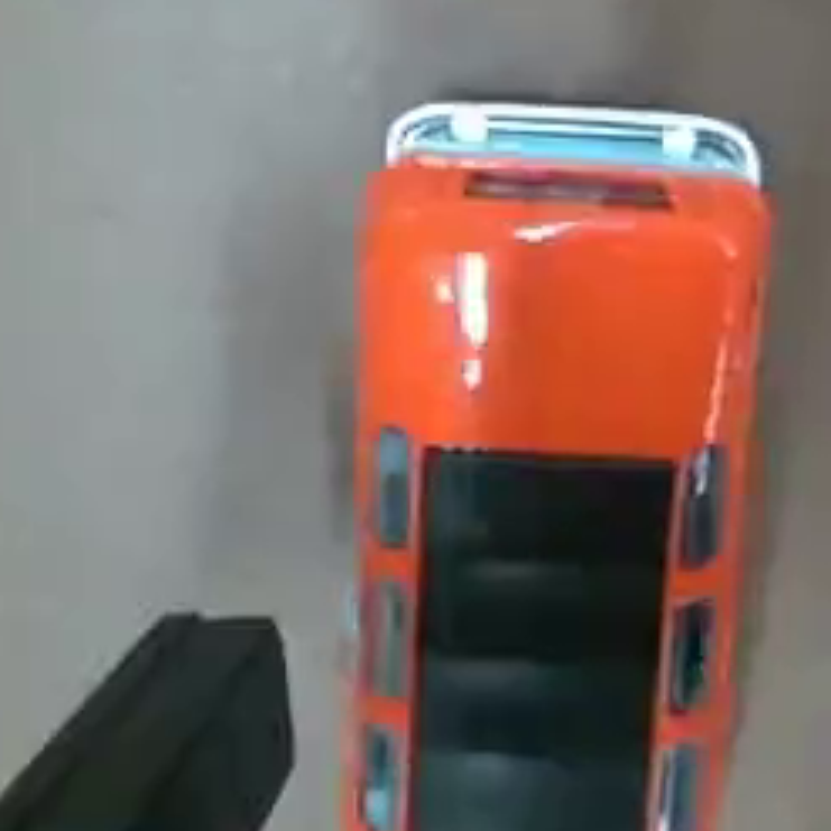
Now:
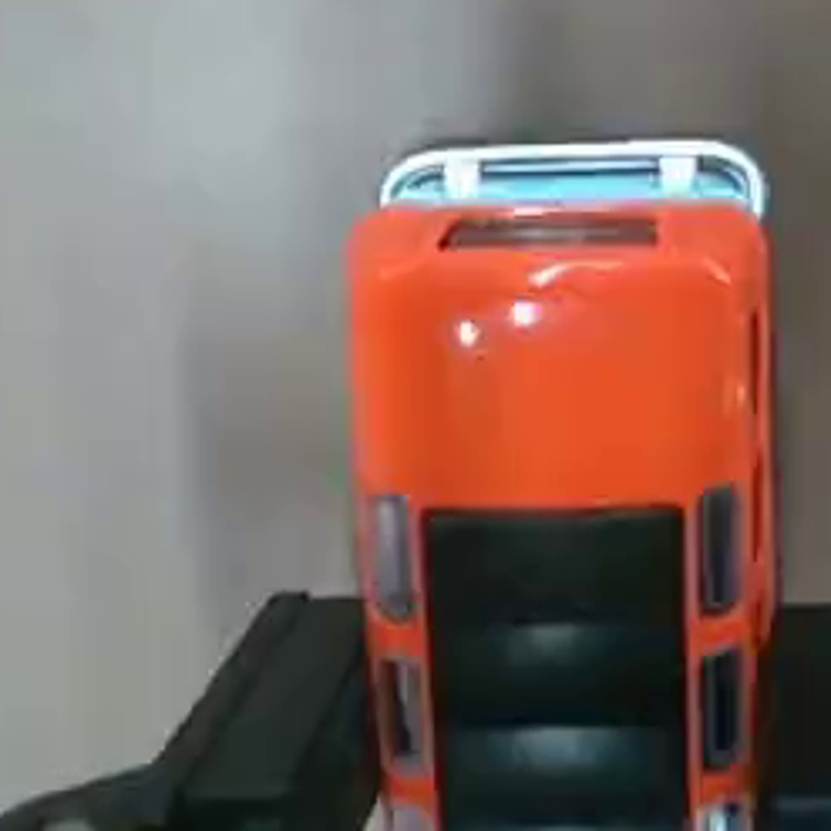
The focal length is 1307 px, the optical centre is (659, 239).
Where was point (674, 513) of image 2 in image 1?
moved
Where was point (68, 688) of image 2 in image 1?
out of view
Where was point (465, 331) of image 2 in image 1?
moved
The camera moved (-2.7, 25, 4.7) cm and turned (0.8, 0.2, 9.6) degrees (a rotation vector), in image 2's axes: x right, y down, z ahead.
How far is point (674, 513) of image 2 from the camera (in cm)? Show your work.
Match in image 1: it moved, so can't triangulate
Estimated depth ≈ 12.1 cm
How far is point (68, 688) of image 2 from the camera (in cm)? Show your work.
Match in image 1: out of view, so can't triangulate
Estimated depth ≈ 18.5 cm
